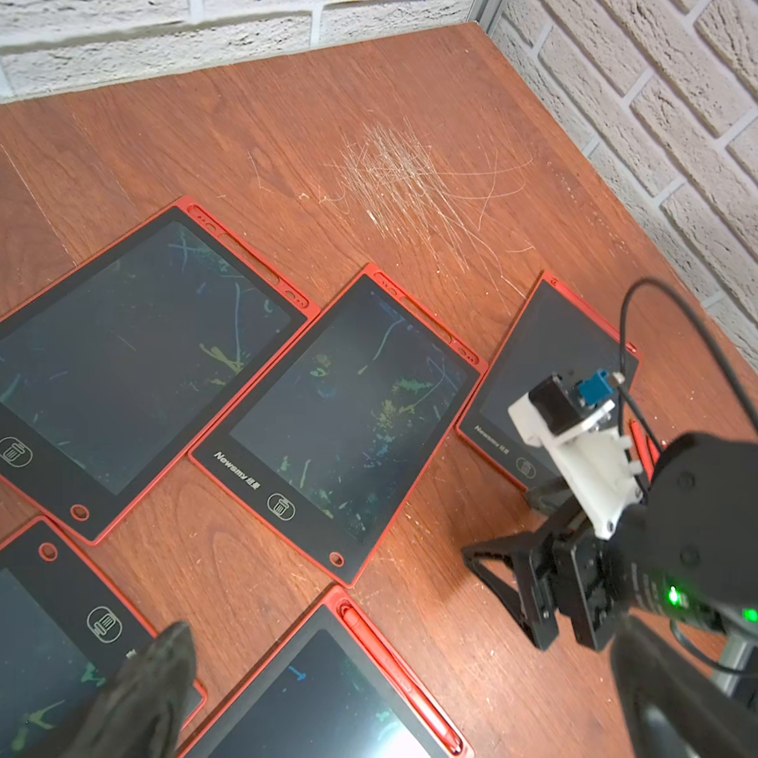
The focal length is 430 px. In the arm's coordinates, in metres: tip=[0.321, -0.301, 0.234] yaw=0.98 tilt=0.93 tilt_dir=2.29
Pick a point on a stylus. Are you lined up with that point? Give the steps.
Stylus: at (360, 630)
Where the gripper would land if lowered straight down: (305, 603)
Error right in the picture ≈ 0.038 m
Error up in the picture ≈ -0.015 m
Picture right, in the arm's axes = (cos(yaw), sin(yaw)) = (cos(0.98), sin(0.98)) = (0.557, 0.830)
Picture up, in the arm's axes = (-sin(yaw), cos(yaw)) = (-0.830, 0.557)
Move = error right × picture right + error up × picture up = 0.038 × (0.557, 0.830) + (-0.015) × (-0.830, 0.557) = (0.034, 0.023) m
New position = tip + move = (0.321, -0.301) + (0.034, 0.023) = (0.355, -0.278) m
Distance to move = √(0.034² + 0.023²) = 0.041 m
Lined up (within 0.02 m)? 0.041 ≥ 0.02, so no
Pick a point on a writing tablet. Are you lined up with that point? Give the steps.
Writing tablet: at (6, 651)
Where the gripper would land if lowered straight down: (305, 603)
Error right in the picture ≈ -0.157 m
Error up in the picture ≈ -0.020 m
Picture right, in the arm's axes = (cos(yaw), sin(yaw)) = (cos(0.98), sin(0.98)) = (0.557, 0.830)
Picture up, in the arm's axes = (-sin(yaw), cos(yaw)) = (-0.830, 0.557)
Move = error right × picture right + error up × picture up = -0.157 × (0.557, 0.830) + (-0.020) × (-0.830, 0.557) = (-0.071, -0.141) m
New position = tip + move = (0.321, -0.301) + (-0.071, -0.141) = (0.250, -0.442) m
Distance to move = √((-0.071)² + (-0.141)²) = 0.158 m
Lined up (within 0.02 m)? 0.158 ≥ 0.02, so no
